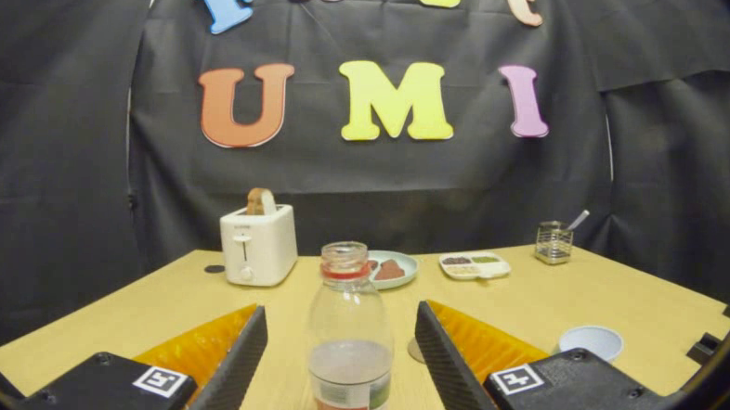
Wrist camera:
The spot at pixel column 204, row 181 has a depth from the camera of 82 cm.
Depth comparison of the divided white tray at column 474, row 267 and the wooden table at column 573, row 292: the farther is the divided white tray.
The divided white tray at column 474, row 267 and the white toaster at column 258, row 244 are 46 cm apart.
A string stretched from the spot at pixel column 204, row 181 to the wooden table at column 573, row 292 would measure 100 cm.
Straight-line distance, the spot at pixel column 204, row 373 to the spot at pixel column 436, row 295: 49 cm.
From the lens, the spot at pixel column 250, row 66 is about 82 cm away.
